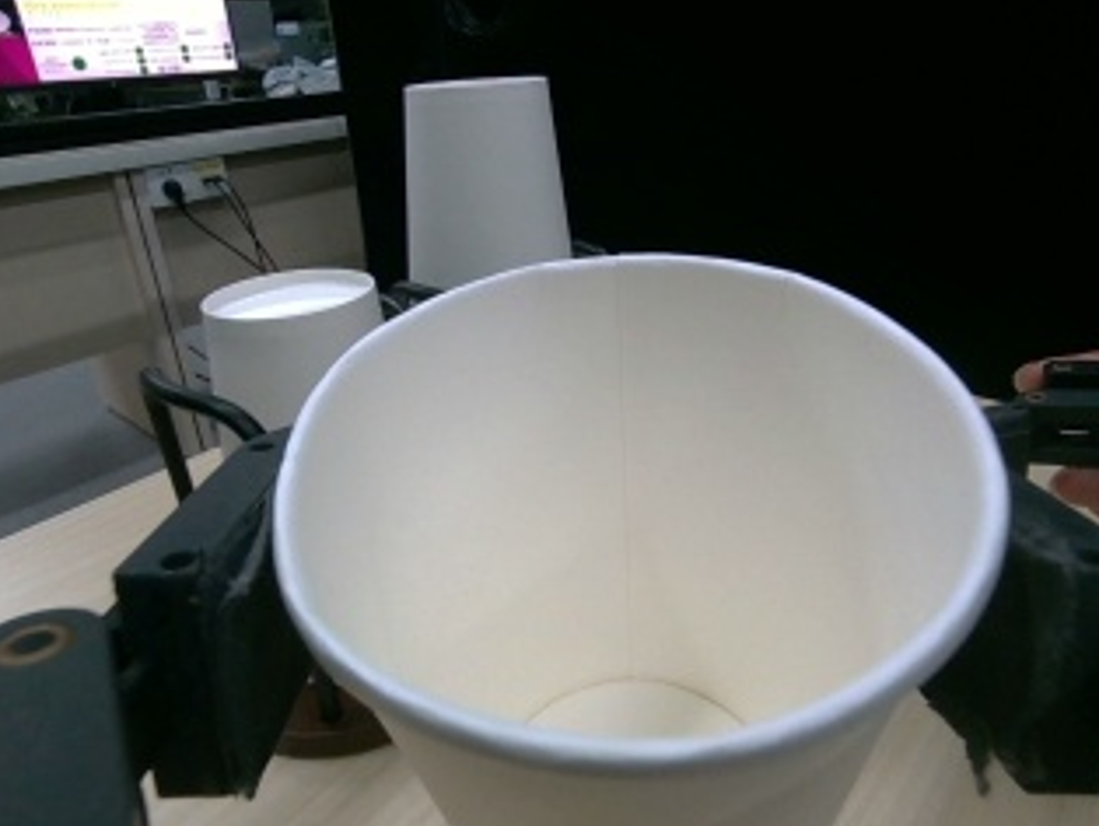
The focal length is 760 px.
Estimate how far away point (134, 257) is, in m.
1.567
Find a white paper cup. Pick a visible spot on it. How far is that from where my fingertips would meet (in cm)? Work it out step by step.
Where the fingertips would meet: pixel (603, 464), depth ~ 11.4 cm
White paper cup: pixel (645, 481), depth ~ 11.0 cm
Ahead = object depth - fingertip depth = 11.0 - 11.4 = -0.4 cm
Right of the fingertips ~ 0.6 cm
Down from the fingertips ~ 0.2 cm
Total distance = sqrt(ahead**2 + right**2 + down**2) = sqrt((-0.4)**2 + 0.6**2 + 0.2**2) = 0.7 cm
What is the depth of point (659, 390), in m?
0.099
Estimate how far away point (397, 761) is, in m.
0.250
